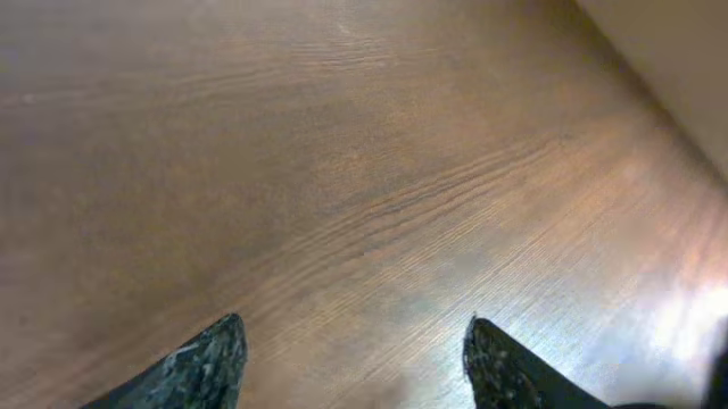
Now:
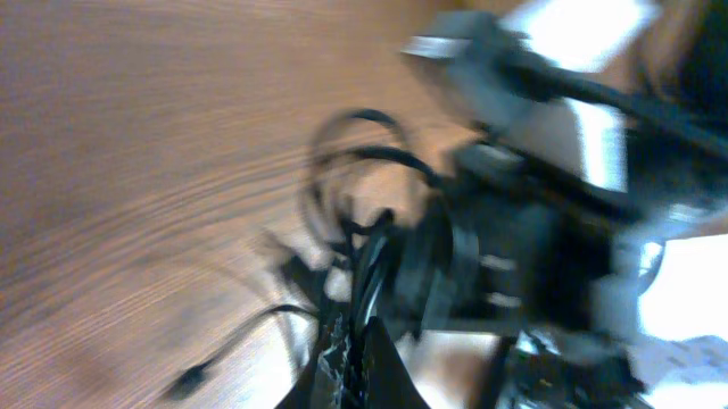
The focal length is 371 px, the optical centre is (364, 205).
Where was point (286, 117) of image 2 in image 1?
[405, 153]
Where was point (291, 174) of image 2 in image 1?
[417, 205]
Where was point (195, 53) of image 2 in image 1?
[320, 112]
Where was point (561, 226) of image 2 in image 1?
out of view
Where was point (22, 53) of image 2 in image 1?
[201, 138]
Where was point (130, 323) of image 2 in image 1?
[290, 351]
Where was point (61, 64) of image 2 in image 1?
[226, 140]
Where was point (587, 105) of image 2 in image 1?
out of view
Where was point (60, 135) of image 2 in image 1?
[228, 195]
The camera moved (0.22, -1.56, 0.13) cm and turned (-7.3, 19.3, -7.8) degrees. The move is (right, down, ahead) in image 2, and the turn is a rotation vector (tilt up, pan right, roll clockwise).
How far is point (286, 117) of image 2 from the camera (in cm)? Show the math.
In image 1: (405, 153)
Lens distortion: small
With the camera's turn undone = (405, 153) rotated by (7.3, -19.3, 7.8) degrees = (289, 100)
Shift in y = 100 - 117 = -17 px
Pixels from centre = 100 - 205 = -105 px
Depth = (focal length · move down - pixels from centre · move ahead) / shift = (371 · (-1.56) - (-105) · 0.13) / (-17) = (-578.76 - (-13.65)) / (-17) = -565.11 / (-17) = 33.2 cm
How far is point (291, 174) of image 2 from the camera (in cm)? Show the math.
In image 1: (417, 205)
Lens distortion: small
With the camera's turn undone = (417, 205) rotated by (7.3, -19.3, 7.8) degrees = (294, 156)
Shift in y = 156 - 174 = -18 px
Pixels from centre = 156 - 205 = -49 px
Depth = (focal length · move down - pixels from centre · move ahead) / shift = (371 · (-1.56) - (-49) · 0.13) / (-18) = (-578.76 - (-6.37)) / (-18) = -572.39 / (-18) = 31.8 cm
